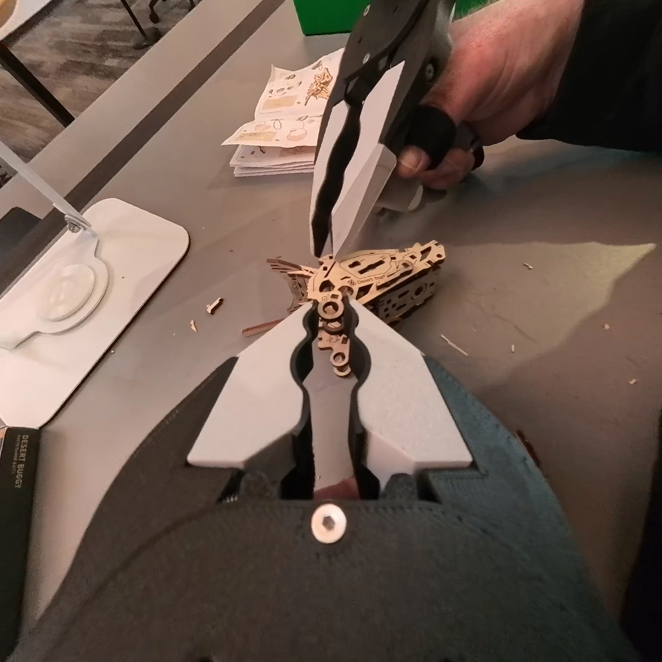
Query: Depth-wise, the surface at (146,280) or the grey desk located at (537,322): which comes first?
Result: Of the two, the surface at (146,280) and the grey desk located at (537,322), the one nearest the camera is the grey desk located at (537,322).
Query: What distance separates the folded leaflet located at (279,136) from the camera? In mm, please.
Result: In this image, the depth of the folded leaflet located at (279,136) is roughly 280 millimetres.
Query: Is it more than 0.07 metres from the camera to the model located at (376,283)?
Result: yes
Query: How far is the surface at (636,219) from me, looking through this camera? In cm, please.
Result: The surface at (636,219) sits 19.8 centimetres from the camera.
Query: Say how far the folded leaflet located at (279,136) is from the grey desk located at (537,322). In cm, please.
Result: In the real scene, the folded leaflet located at (279,136) and the grey desk located at (537,322) are separated by 28.5 centimetres, point to point.
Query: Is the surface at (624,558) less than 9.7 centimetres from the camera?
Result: no
